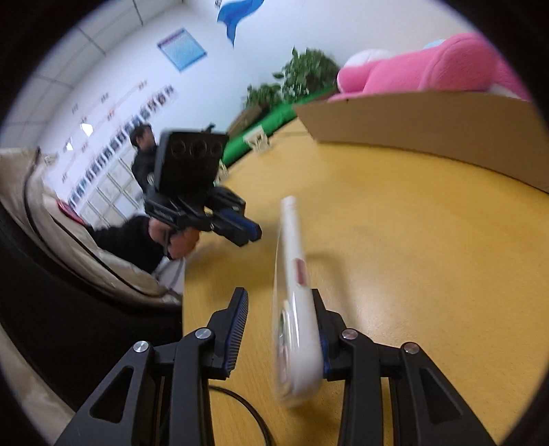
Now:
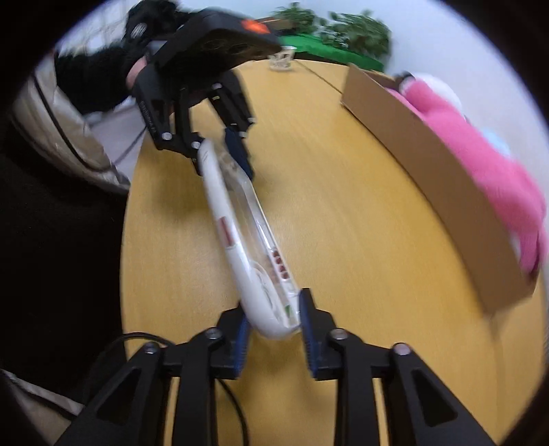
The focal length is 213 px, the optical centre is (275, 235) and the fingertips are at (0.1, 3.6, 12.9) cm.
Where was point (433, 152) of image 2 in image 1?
[382, 108]
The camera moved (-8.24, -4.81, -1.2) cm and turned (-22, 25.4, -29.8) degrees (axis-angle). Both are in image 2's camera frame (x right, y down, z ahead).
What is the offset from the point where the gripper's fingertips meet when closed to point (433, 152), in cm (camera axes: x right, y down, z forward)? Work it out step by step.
Same point in image 1: (382, 108)
Lens distortion: too large to triangulate
Depth by eye ≈ 20.1 cm
Right of the camera ≈ 20.3 cm
Down from the camera ≈ -10.7 cm
Offset = (right, down, depth) - fingertips = (20.3, -10.7, 20.1) - (0.1, 3.6, 12.9) = (20.2, -14.3, 7.2) cm
Is that point where the fingertips would close? no
